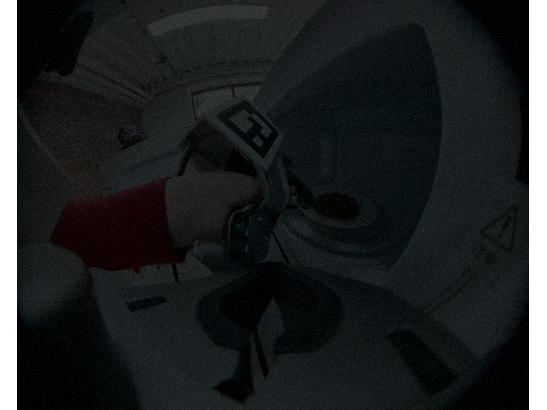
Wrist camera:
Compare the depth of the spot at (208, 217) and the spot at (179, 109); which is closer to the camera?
the spot at (208, 217)
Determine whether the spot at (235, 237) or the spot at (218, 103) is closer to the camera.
the spot at (235, 237)
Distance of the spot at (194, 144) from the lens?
4.1 in
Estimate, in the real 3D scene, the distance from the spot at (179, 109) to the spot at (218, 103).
24.0 in
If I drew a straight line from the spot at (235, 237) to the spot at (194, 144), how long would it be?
4.1 in
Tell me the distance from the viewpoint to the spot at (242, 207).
4.5 in
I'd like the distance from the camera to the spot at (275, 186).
4.5 in
